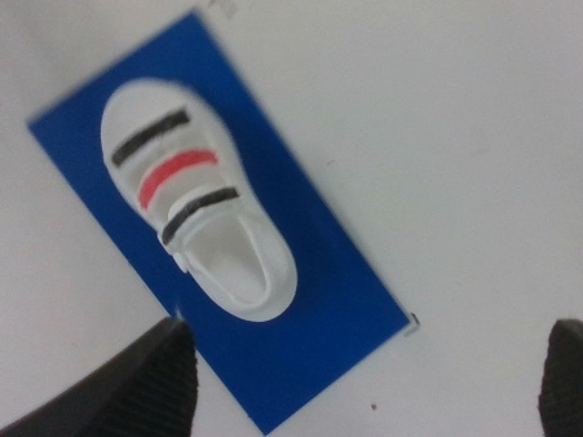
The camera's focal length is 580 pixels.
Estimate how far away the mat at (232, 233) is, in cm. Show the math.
True span ~ 19.5 cm
Edges: (111, 69), (338, 377)
Span in the image = sqrt((338 - 111)**2 + (377 - 69)**2) = 383 px
Distance from the camera = focal length * true span / span in the image = 580 * 19.5 / 383 = 29.5 cm
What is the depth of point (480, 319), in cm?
31.9
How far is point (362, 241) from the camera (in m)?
0.309
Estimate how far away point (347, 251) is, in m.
0.308
